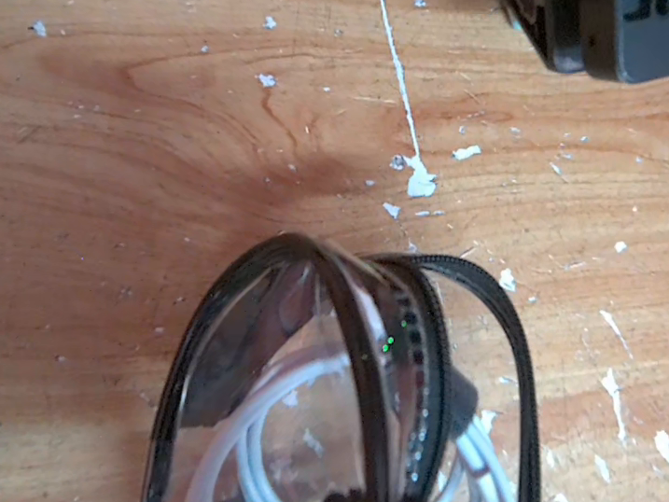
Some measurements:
range to point (x=69, y=444): 6.8 inches
range to point (x=344, y=194): 7.8 inches
range to point (x=378, y=357): 3.9 inches
range to point (x=158, y=215): 7.2 inches
range to point (x=315, y=65): 7.9 inches
range to point (x=84, y=411): 6.9 inches
point (x=48, y=305) z distance from camera: 6.9 inches
